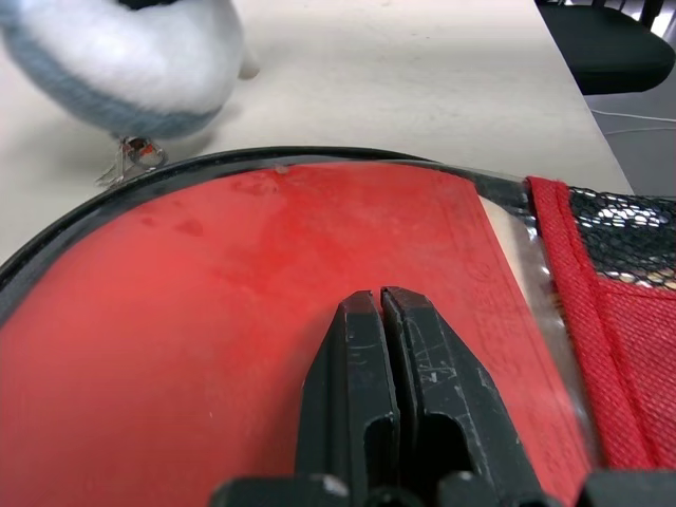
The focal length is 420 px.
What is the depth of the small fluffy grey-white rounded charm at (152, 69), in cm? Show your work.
Physical size ≈ 7.6 cm
Endpoints: (23, 69), (241, 69)
Size in the image = 241 − 23 = 218 px
Depth = focal length × physical size ÷ size in the image = 420 × 7.6 ÷ 218 = 14.6 cm
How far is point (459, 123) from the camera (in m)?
0.200
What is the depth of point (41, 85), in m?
0.127
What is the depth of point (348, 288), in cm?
11.3
